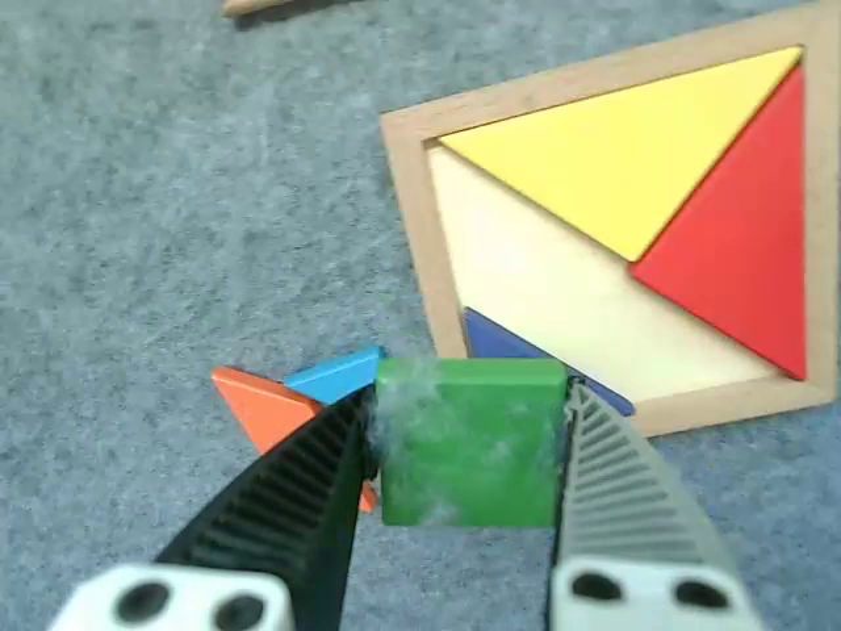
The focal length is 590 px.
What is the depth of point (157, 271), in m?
0.195
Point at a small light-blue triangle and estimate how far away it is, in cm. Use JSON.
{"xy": [329, 381], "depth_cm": 19.7}
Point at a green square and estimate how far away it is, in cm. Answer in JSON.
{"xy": [468, 426], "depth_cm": 11.7}
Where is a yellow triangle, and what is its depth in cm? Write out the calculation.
Pixel: (614, 161)
Endpoints: (620, 91), (656, 234)
Apparent size = sqrt((656 - 620)**2 + (234 - 91)**2) = 147 px
Actual size ~ 4.1 cm
Distance from the camera = focal length * actual size / apparent size = 590 * 4.1 / 147 = 16.5 cm
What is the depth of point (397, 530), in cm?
22.7
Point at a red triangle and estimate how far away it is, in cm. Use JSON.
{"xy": [726, 259], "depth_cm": 17.5}
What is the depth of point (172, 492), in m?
0.226
